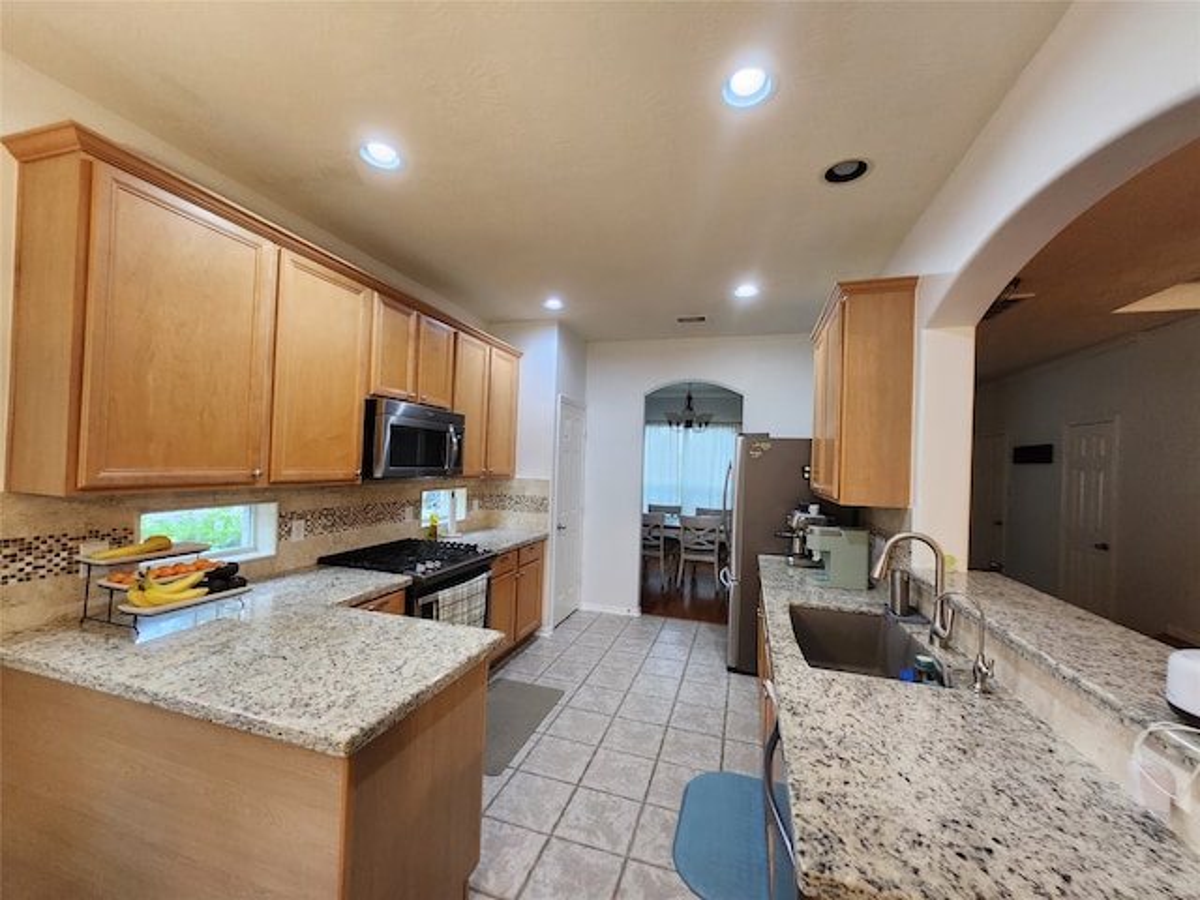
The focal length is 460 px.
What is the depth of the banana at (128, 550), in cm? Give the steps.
Opposite edges: (91, 554), (171, 541)
True size ≈ 29.7 cm
Size in the image = √((171 - 91)² + (554 - 541)²) = 81 px
Distance = focal length · true size / size in the image = 460 · 29.7 / 81 = 168.7 cm
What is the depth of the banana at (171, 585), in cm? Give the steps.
Opposite edges: (144, 587), (203, 580)
True size ≈ 20.3 cm
Size in the image = √((203 - 144)² + (587 - 580)²) = 59 px
Distance = focal length · true size / size in the image = 460 · 20.3 / 59 = 158.3 cm
